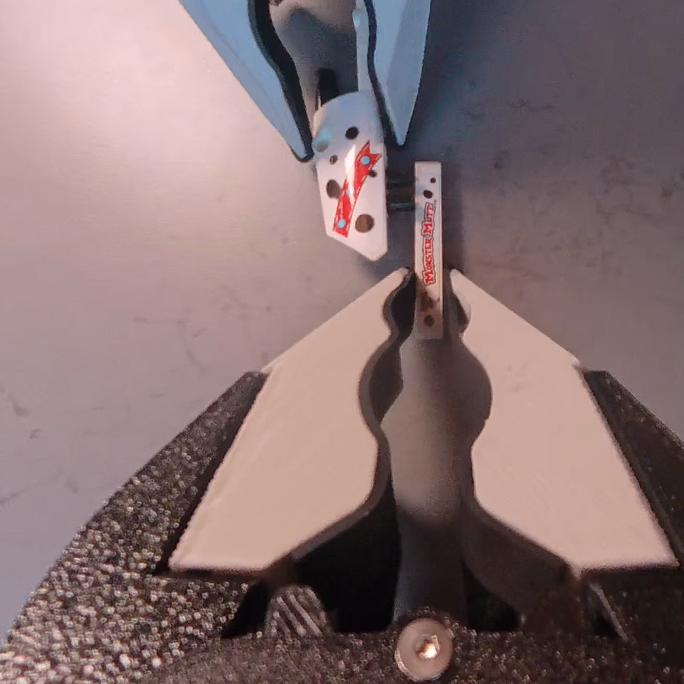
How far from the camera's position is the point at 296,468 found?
8.0 cm

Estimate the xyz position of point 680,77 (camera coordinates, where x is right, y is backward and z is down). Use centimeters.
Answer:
(10.9, -14.1, -8.5)

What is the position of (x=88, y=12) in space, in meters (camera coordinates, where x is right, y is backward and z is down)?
(-0.090, -0.208, -0.123)

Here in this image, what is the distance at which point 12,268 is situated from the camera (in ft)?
0.637

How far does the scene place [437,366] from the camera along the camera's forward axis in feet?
0.484

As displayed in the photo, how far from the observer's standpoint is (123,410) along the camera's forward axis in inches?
6.81

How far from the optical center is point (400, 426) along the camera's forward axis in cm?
14.8

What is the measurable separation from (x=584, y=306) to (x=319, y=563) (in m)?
0.110

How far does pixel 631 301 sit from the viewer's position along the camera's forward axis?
0.440 feet

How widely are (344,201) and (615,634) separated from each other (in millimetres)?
122

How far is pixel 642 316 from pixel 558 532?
0.096m

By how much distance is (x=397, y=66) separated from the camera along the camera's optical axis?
136 mm

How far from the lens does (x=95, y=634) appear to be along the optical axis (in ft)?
0.211

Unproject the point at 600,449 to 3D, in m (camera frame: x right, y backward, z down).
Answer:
(0.042, -0.074, 0.017)

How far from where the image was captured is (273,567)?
0.220ft
